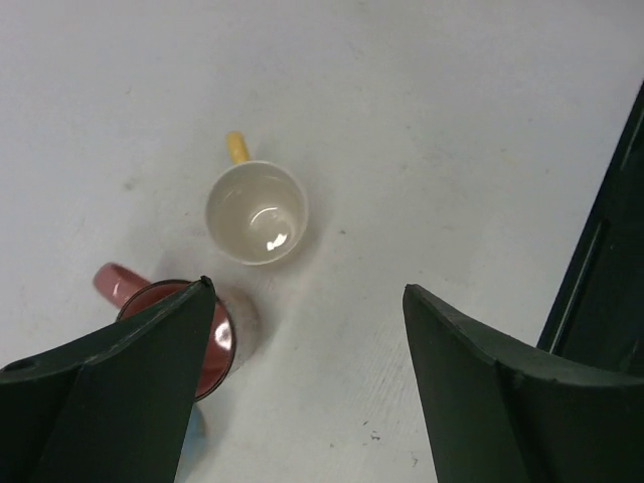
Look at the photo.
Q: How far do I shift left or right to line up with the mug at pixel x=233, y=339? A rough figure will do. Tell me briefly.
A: Just about 54 mm left.
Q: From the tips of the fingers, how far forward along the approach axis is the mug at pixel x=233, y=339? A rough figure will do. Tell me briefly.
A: About 38 mm, forward only.
